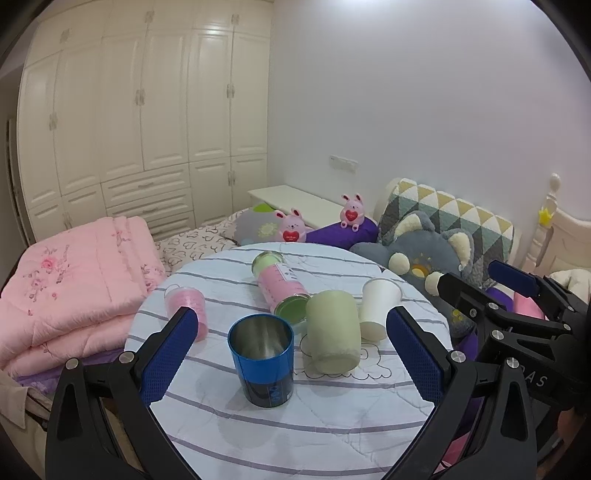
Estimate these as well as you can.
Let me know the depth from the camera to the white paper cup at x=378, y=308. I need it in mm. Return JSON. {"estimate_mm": 316}
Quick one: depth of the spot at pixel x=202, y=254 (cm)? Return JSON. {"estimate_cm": 129.7}
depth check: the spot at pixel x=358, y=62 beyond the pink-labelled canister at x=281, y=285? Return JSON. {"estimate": true}
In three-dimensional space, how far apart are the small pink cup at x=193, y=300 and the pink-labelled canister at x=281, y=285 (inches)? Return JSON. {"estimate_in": 5.5}
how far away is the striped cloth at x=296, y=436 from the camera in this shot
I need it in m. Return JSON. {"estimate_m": 0.189}
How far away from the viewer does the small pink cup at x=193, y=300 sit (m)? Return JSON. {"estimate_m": 0.315}
